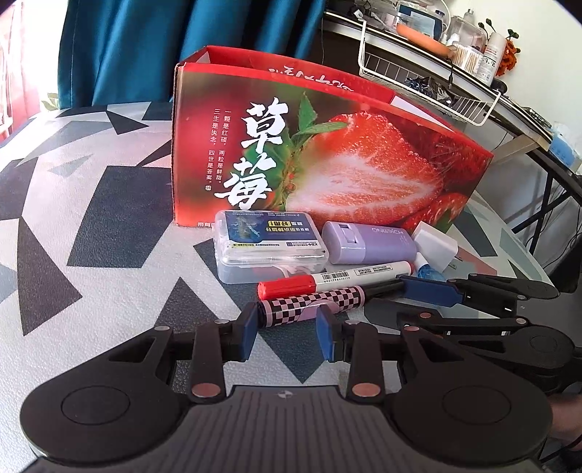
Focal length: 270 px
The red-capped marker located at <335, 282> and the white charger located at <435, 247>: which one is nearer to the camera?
the red-capped marker
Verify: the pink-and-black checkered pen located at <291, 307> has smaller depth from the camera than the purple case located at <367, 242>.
yes
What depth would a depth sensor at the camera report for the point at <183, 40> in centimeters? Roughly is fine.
roughly 36 cm
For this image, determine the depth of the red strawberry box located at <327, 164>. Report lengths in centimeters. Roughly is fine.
roughly 20 cm
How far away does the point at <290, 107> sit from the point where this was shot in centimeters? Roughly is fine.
roughly 16 cm
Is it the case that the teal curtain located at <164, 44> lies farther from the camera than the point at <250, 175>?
yes
